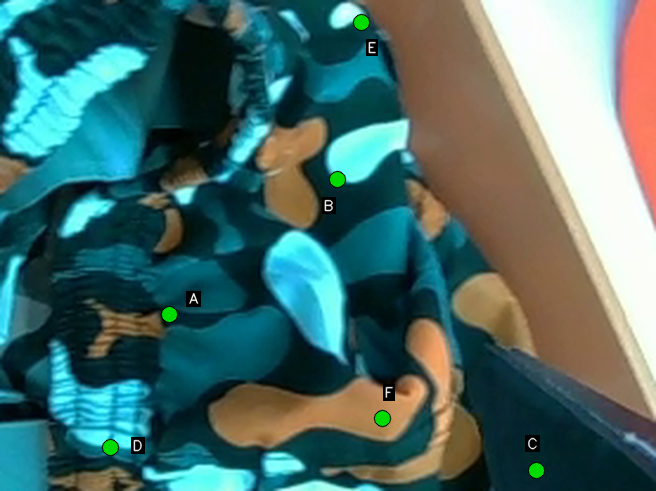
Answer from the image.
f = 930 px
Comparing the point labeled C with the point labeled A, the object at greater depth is the point labeled A.
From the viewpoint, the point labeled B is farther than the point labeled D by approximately 3.8 centimetres.
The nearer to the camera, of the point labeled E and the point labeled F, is the point labeled F.
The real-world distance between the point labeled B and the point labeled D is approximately 10.0 centimetres.
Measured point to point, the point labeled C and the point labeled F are 10.1 centimetres apart.
